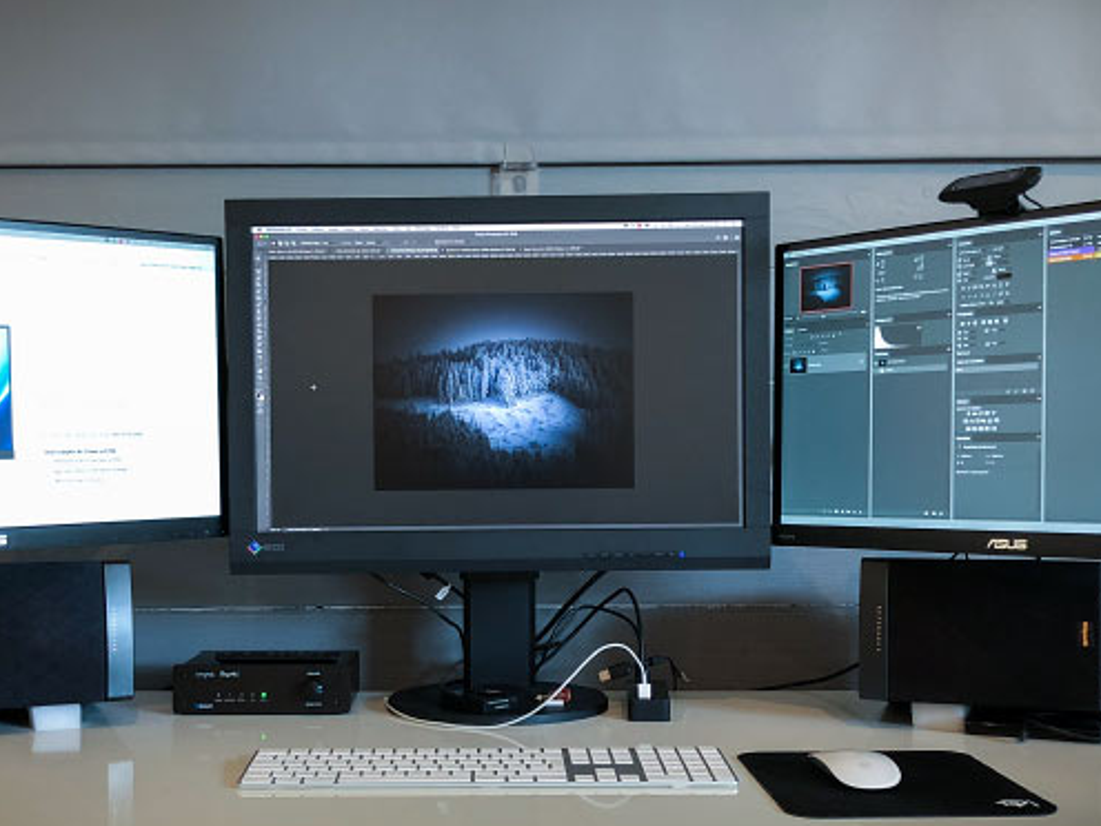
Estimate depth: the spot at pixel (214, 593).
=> 171.4 cm
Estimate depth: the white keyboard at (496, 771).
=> 119.7 cm
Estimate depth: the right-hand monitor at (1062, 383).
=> 135.5 cm
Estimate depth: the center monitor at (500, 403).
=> 147.4 cm
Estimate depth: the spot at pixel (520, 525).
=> 147.4 cm
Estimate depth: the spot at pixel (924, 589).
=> 142.3 cm
